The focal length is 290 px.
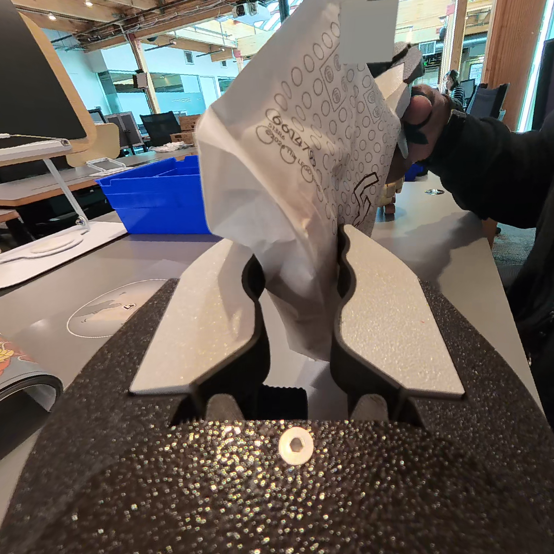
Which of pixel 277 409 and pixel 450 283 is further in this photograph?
pixel 450 283

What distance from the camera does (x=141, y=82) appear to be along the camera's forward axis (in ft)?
15.785

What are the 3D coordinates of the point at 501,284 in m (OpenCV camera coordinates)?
(0.222, 0.007, 0.265)

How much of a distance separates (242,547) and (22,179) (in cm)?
271.2

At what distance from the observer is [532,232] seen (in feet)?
6.209

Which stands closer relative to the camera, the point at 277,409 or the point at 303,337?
the point at 303,337

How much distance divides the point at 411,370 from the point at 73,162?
2216mm

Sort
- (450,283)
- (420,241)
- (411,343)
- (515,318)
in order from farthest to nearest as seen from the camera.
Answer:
1. (420,241)
2. (450,283)
3. (515,318)
4. (411,343)

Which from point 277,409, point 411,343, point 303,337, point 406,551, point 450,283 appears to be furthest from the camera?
point 450,283

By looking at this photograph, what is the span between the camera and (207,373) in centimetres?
6.8

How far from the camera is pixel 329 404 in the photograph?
195mm

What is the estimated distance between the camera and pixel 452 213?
421 millimetres

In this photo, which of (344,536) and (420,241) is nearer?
(344,536)

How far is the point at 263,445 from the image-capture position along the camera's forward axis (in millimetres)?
52

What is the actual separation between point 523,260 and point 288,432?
6.993ft

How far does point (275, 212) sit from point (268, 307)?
22.0cm

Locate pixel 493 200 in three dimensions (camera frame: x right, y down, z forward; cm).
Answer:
(28.7, -10.2, 34.5)

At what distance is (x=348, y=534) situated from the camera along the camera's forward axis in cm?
4.3

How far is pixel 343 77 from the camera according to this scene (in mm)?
102

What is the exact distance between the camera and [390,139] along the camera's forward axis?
13.7cm

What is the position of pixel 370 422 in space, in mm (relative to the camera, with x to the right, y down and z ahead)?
(18, 27, 55)

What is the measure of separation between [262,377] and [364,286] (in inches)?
1.58
